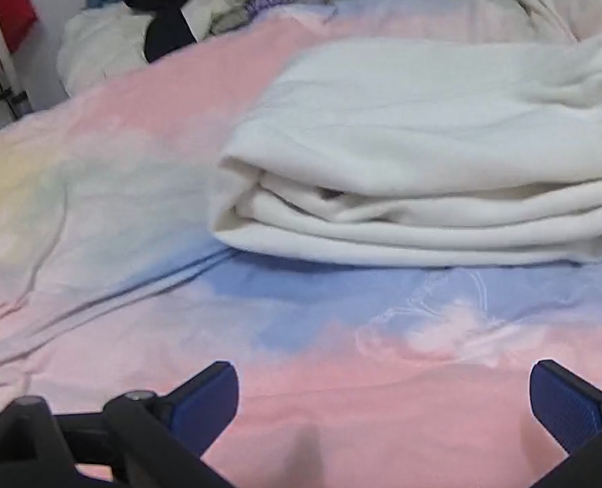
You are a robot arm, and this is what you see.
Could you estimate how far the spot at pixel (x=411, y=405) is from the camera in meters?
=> 0.227 metres
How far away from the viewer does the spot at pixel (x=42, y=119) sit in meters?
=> 0.578 metres
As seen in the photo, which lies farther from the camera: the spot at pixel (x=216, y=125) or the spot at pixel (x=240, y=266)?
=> the spot at pixel (x=216, y=125)
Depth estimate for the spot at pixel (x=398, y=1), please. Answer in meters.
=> 0.586 metres
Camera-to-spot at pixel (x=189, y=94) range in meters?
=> 0.525 metres
